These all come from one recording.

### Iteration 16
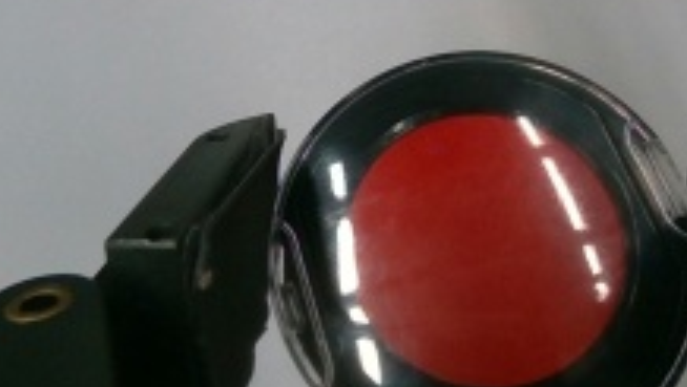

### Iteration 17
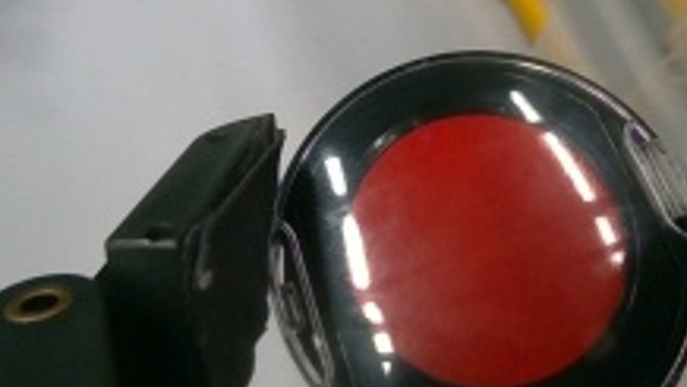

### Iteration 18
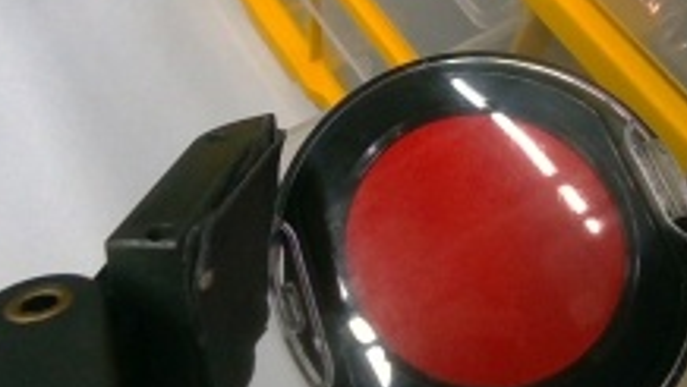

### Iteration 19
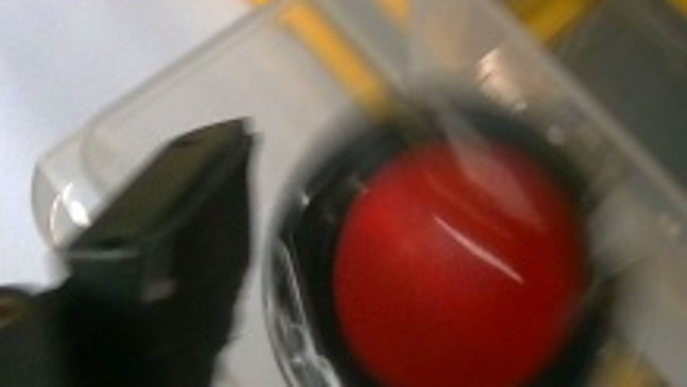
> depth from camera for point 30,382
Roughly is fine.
0.06 metres
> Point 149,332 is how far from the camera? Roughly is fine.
0.07 metres
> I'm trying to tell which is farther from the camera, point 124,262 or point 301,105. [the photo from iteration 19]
Point 301,105
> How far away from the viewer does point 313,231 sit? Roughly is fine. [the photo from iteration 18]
0.08 metres
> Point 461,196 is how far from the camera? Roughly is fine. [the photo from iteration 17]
0.08 metres
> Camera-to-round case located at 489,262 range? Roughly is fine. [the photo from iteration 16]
0.08 metres
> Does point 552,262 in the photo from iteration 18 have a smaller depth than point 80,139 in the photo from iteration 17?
Yes
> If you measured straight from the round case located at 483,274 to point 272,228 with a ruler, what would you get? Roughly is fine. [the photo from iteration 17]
0.03 metres
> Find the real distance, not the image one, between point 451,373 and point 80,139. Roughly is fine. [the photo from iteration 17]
0.31 metres
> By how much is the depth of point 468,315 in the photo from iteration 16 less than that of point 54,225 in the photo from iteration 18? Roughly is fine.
0.29 metres
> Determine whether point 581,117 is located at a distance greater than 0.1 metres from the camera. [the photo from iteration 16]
No
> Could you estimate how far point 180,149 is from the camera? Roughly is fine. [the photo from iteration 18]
0.39 metres
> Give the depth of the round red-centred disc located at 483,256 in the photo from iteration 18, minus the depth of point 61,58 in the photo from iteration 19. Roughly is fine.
-0.26 metres
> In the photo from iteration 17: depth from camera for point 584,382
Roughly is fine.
0.07 metres
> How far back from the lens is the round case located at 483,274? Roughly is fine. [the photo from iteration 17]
0.08 metres
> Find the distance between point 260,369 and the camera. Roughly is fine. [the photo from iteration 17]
0.31 metres
